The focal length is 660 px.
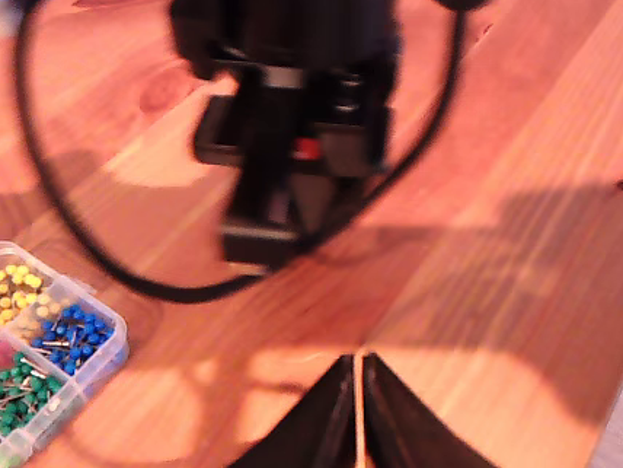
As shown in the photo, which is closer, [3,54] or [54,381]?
[54,381]

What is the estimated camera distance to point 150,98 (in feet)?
1.04

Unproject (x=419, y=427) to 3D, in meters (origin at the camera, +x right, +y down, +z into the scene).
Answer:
(0.016, 0.029, 0.098)

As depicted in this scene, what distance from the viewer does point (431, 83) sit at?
12.92 inches

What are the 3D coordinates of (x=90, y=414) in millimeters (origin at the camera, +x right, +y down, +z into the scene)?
(-75, 62, 229)

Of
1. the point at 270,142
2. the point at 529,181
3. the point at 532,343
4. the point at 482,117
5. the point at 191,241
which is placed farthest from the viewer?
the point at 482,117

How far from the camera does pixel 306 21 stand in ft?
0.55

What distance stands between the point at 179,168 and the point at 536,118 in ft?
0.56

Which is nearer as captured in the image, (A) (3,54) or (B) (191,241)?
(B) (191,241)

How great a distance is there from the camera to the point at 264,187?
155 millimetres

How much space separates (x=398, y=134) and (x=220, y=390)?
0.14m

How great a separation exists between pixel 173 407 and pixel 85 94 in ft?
0.54

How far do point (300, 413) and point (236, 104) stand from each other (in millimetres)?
108

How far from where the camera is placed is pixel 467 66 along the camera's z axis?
0.34 metres

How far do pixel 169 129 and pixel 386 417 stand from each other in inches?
9.10

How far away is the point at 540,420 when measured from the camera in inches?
9.10

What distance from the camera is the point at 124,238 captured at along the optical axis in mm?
270

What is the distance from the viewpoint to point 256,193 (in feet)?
0.51

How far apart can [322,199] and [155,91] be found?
0.430 feet

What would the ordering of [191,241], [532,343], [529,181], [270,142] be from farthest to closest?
[529,181], [191,241], [532,343], [270,142]

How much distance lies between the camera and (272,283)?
0.26 m

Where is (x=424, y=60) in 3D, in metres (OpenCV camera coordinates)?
(0.058, -0.090, 0.338)
